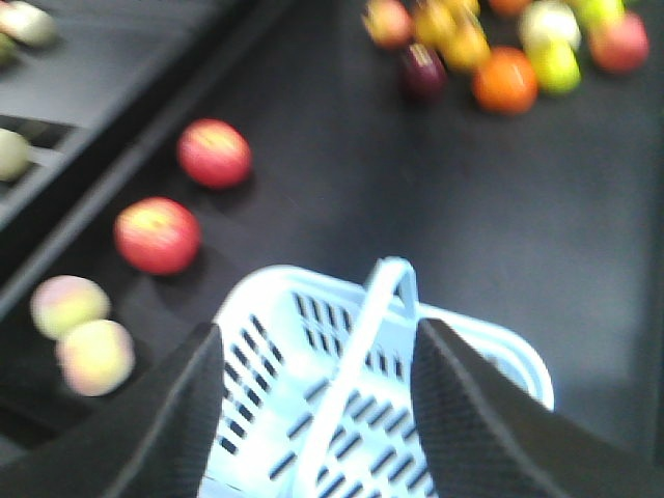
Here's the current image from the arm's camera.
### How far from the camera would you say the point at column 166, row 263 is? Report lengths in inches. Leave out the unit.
25.8

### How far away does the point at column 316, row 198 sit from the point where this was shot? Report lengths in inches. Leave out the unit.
28.6

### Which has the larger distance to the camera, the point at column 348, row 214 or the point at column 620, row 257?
point at column 348, row 214

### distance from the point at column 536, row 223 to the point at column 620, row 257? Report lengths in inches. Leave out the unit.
3.8

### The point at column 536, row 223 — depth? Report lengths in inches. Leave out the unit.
24.9

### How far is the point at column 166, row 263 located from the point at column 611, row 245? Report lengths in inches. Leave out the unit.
21.1

